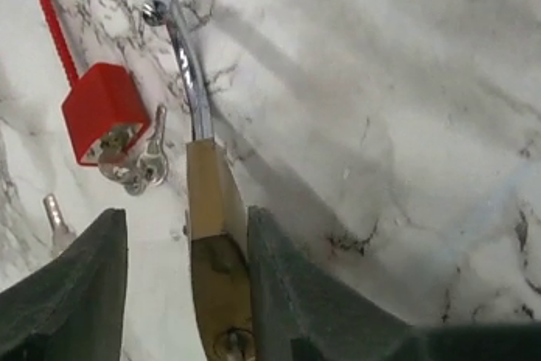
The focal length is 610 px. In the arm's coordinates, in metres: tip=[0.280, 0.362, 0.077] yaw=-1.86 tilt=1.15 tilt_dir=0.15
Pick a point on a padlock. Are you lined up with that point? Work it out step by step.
Padlock: pixel (106, 115)
Going straight down, the gripper lands at: (210, 221)
Error right in the picture ≈ -0.087 m
Error up in the picture ≈ 0.040 m
Picture right, in the arm's axes = (cos(yaw), sin(yaw)) = (cos(-1.86), sin(-1.86)) = (-0.285, -0.958)
Picture up, in the arm's axes = (-sin(yaw), cos(yaw)) = (0.958, -0.285)
Move = error right * picture right + error up * picture up = -0.087 * (-0.285, -0.958) + 0.040 * (0.958, -0.285) = (0.063, 0.072) m
Goal = tip + move = (0.280, 0.362) + (0.063, 0.072) = (0.343, 0.434) m
Distance to move = sqrt(0.063^2 + 0.072^2) = 0.096 m
Lined up (within 0.02 m)? 0.096 >= 0.02, so no
